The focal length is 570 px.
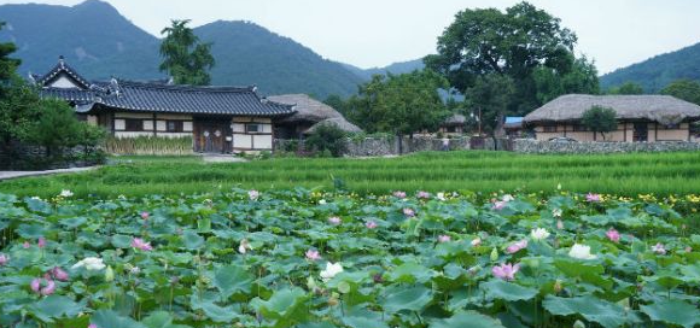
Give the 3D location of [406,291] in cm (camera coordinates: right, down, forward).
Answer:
(19, 44, 198)

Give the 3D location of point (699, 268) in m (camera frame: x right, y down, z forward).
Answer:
(1.38, 0.41, 2.26)

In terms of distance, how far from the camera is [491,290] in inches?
73.7

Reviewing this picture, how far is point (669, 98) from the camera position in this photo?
1171 inches

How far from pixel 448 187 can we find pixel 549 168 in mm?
4878

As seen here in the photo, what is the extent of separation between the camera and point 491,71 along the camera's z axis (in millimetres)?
48259

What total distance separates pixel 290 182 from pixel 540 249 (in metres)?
7.16

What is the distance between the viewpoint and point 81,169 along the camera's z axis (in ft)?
51.3

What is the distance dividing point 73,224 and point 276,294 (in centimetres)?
257

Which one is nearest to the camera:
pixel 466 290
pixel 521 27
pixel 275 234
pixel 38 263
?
pixel 466 290

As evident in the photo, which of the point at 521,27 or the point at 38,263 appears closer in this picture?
the point at 38,263

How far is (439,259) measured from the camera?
2.62 metres

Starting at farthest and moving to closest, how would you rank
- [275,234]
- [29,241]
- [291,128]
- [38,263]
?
[291,128] → [275,234] → [29,241] → [38,263]

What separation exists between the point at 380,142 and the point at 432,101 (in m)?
4.71

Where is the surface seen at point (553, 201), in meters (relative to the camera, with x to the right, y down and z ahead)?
(2.02, 0.38, 5.69)

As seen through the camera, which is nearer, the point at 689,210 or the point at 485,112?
the point at 689,210

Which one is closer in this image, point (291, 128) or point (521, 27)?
point (291, 128)

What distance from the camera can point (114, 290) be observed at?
6.75 ft

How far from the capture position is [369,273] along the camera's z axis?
2.39m

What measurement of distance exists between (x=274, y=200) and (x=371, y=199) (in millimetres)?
1770

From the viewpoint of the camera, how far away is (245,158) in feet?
75.8

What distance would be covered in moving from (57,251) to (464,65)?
47.5m

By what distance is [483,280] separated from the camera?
2296 millimetres
